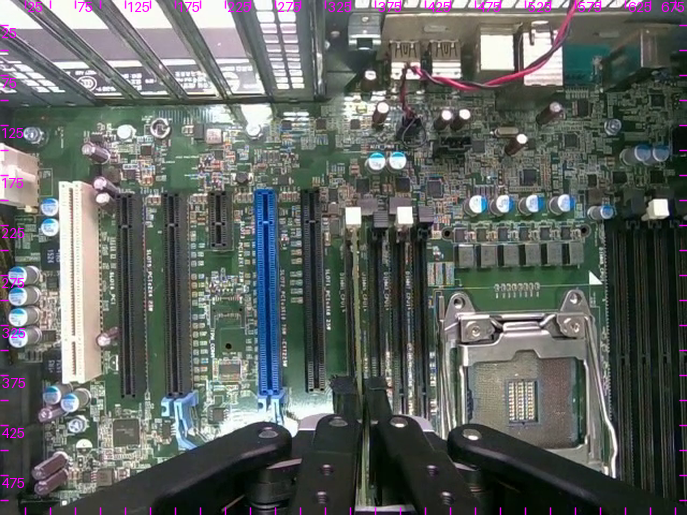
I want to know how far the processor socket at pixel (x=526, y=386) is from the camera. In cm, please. 19.5
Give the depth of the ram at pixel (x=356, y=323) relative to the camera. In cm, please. 19.4
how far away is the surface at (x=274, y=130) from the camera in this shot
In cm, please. 19.6
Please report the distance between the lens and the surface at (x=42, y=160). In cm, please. 19.1
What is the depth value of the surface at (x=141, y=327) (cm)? 18.9
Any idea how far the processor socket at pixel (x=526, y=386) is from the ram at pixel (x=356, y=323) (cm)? 8.4
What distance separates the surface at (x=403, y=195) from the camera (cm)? 19.8
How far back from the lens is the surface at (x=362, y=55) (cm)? 18.4
